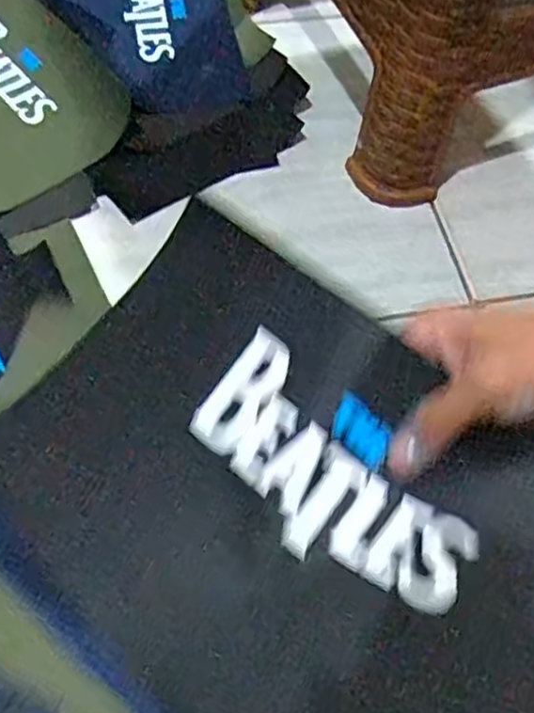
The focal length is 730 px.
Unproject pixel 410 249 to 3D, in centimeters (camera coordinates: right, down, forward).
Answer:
(13.4, -9.9, 67.3)

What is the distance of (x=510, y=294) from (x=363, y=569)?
39.9 cm

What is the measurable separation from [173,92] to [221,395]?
0.470 meters

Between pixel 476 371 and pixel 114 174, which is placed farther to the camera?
pixel 114 174

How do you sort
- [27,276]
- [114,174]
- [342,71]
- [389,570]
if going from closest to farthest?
[389,570] → [27,276] → [114,174] → [342,71]

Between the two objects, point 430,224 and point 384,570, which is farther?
point 430,224

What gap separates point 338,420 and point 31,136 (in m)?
0.513

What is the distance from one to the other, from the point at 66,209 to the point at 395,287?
1.012ft

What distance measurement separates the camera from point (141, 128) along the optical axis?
0.721 meters

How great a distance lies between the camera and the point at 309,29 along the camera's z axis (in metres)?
0.846

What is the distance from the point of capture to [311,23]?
0.844m

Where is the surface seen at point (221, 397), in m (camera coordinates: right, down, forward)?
(-0.023, 0.021, 0.374)

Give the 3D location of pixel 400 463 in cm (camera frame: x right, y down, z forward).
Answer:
(6.3, 5.0, 34.7)

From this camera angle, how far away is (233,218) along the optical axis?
395 millimetres

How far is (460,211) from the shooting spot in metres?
0.689

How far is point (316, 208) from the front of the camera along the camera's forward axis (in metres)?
0.683

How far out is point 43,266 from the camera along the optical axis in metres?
0.623

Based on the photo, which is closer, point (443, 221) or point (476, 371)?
point (476, 371)

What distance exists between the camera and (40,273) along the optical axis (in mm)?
617

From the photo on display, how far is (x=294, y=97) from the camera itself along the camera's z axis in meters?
0.744

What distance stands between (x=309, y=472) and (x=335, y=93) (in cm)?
54.9

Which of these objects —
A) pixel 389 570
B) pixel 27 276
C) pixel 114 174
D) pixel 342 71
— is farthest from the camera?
pixel 342 71

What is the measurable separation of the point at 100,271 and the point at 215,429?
0.302 metres
